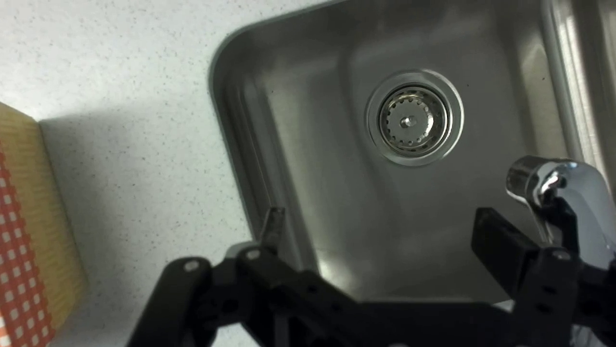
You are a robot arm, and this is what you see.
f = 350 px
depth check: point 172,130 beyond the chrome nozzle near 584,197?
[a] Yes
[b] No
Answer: [a] Yes
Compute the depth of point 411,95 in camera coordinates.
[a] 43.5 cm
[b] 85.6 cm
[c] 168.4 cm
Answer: [a] 43.5 cm
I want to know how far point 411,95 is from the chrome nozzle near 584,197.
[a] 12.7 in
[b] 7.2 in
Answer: [a] 12.7 in
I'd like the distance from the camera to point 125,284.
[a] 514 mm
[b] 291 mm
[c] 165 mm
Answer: [b] 291 mm
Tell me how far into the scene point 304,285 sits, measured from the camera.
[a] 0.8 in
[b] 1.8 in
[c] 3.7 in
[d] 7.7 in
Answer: [c] 3.7 in
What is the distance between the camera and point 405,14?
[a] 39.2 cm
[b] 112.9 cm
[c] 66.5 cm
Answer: [a] 39.2 cm
